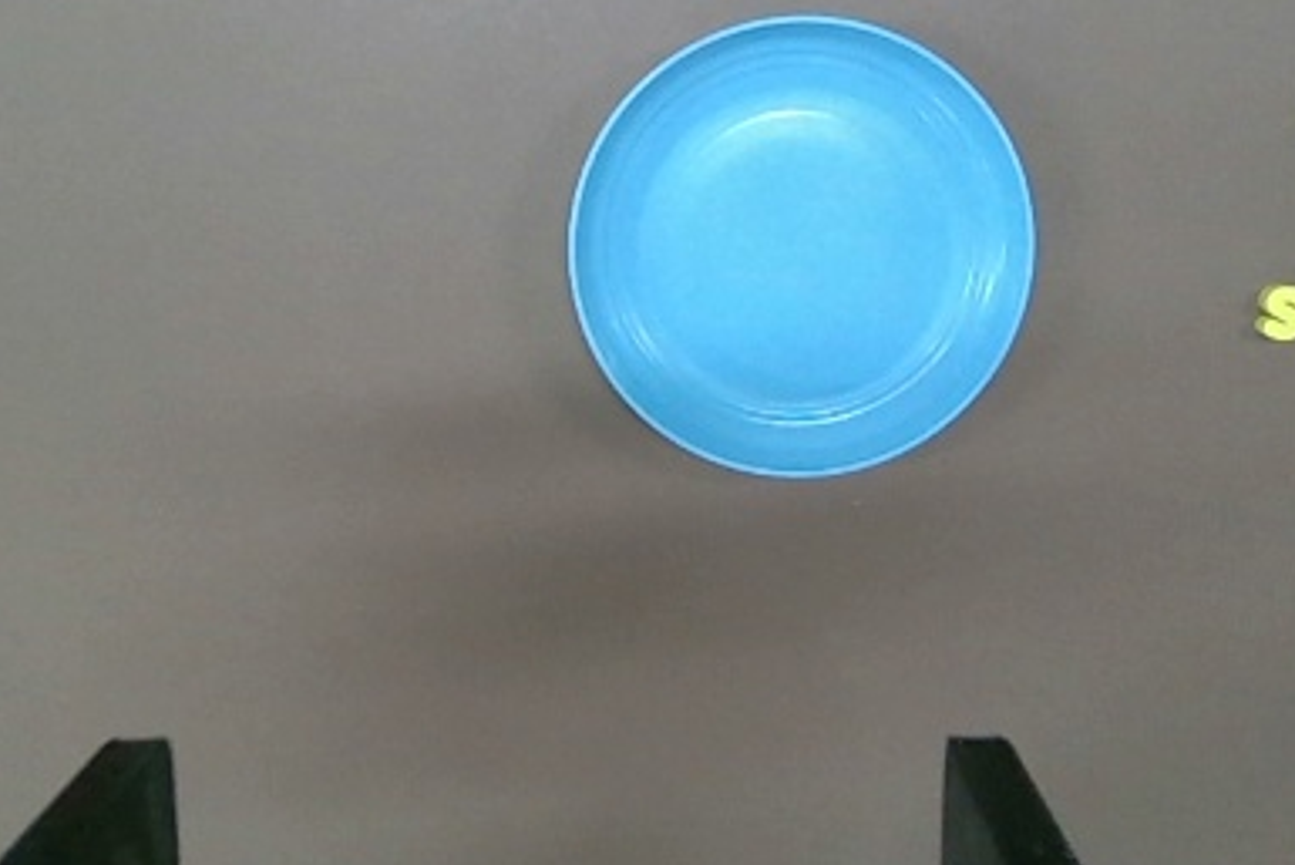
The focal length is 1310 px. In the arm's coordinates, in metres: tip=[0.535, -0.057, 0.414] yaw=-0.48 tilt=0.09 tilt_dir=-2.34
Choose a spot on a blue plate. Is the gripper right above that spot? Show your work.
Blue plate: at (805, 200)
Spot straight below the gripper: (646, 253)
Error right in the image ≈ 0.069 m
Error up in the image ≈ 0.021 m
Image right, in the arm's axes = (cos(yaw), sin(yaw)) = (cos(-0.48), sin(-0.48)) = (0.887, -0.462)
Image up, in the arm's axes = (-sin(yaw), cos(yaw)) = (0.462, 0.887)
Move = error right × image right + error up × image up = 0.069 × (0.887, -0.462) + 0.021 × (0.462, 0.887) = (0.071, -0.013) m
Goal = tip + move = (0.535, -0.057) + (0.071, -0.013) = (0.606, -0.070) m
Distance to move = √(0.071² + (-0.013)²) = 0.072 m
Lined up (within 0.02 m)? 0.072 ≥ 0.02, so no
